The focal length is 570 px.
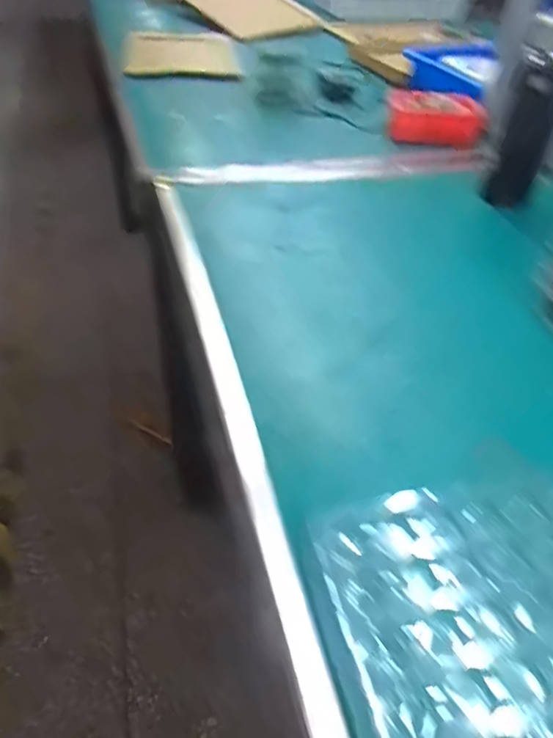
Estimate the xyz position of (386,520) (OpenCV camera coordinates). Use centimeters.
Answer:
(7.5, 10.4, 39.2)

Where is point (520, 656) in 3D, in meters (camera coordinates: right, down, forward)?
(0.141, 0.166, 0.331)

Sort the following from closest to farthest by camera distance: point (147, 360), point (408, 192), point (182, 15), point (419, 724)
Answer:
point (419, 724)
point (408, 192)
point (147, 360)
point (182, 15)

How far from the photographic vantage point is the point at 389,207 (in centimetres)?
86.2

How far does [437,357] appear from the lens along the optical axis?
1.764ft

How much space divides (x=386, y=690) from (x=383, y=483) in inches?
5.48

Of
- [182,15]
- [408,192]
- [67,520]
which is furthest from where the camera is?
[182,15]

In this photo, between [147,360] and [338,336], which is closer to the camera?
[338,336]

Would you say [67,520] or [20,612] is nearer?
[20,612]

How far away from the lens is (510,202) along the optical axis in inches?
32.82

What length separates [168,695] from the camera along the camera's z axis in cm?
96.9

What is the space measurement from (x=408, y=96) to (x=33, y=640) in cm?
116.3

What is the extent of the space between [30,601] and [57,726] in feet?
0.707

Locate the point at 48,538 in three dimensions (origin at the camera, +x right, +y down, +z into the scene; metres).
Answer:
(-0.505, 0.376, 1.265)

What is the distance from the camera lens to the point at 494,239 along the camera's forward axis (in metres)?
0.870

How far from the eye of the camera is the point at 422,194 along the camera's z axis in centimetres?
87.6

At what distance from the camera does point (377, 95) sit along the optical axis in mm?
1167

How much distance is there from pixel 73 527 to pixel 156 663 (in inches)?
16.24

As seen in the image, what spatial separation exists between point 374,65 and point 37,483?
128.0 cm

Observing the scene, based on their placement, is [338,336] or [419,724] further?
[338,336]

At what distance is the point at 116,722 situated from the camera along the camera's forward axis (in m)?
0.937

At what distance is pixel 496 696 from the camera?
313 millimetres

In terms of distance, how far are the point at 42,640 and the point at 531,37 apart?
1.201 meters
